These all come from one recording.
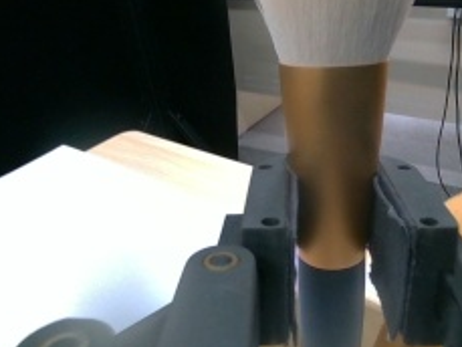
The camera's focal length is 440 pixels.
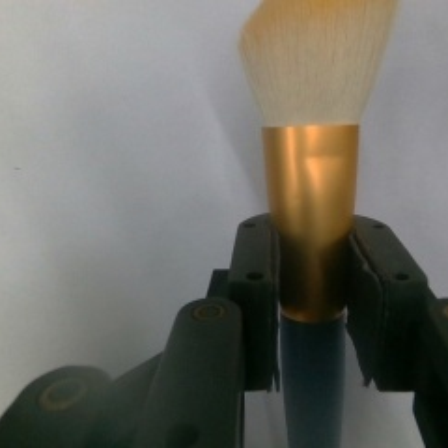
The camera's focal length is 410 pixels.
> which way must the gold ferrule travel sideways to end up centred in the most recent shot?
left
